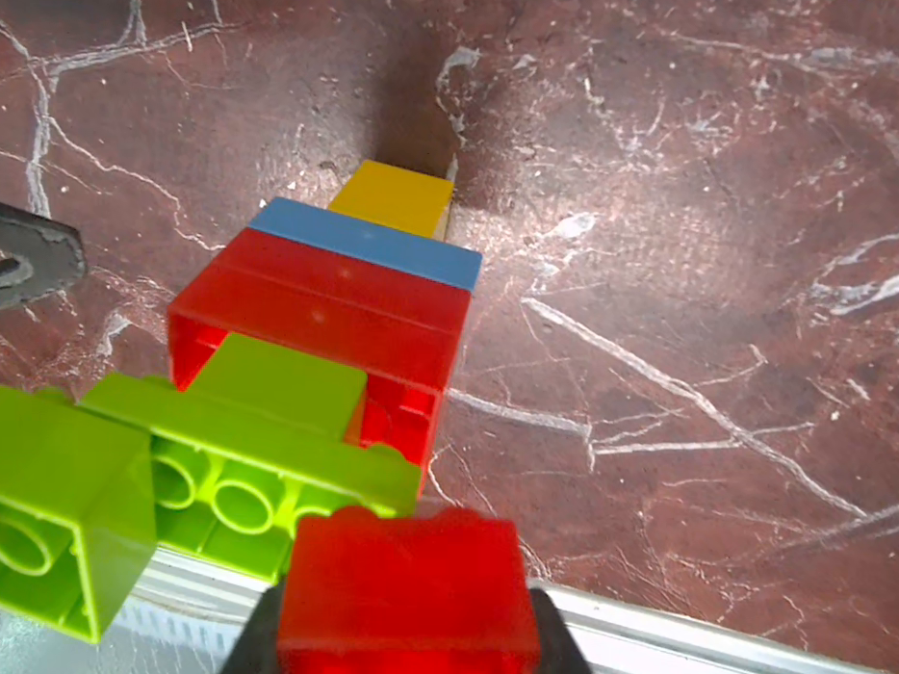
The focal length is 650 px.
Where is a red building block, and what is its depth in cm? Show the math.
Pixel: (407, 637)
Endpoints: (280, 661), (537, 661)
Span in the image = 537 - 280 = 257 px
Actual span ≈ 3.1 cm
Depth = focal length · actual span / span in the image = 650 · 3.1 / 257 = 7.8 cm
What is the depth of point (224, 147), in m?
0.24
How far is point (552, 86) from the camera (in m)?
0.20
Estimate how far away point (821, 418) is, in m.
0.23
